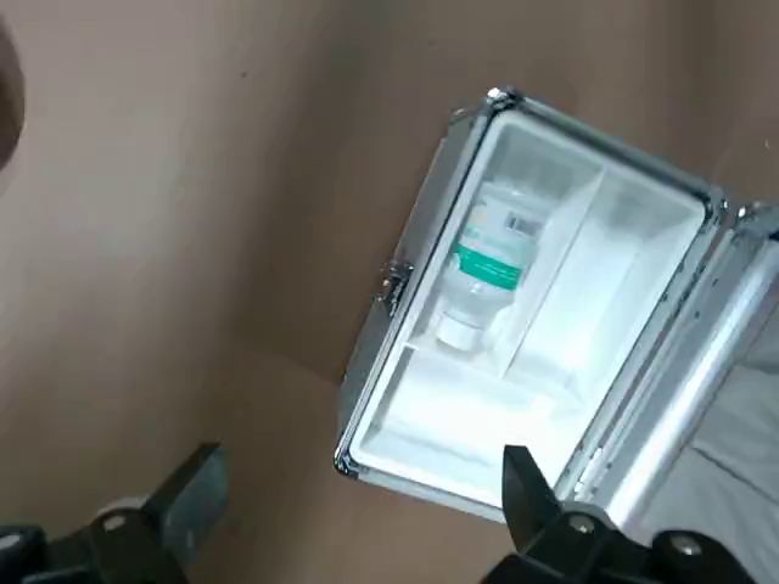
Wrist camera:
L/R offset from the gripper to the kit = 0.11 m to the right
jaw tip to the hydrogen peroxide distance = 0.15 m
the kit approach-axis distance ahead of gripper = 0.17 m
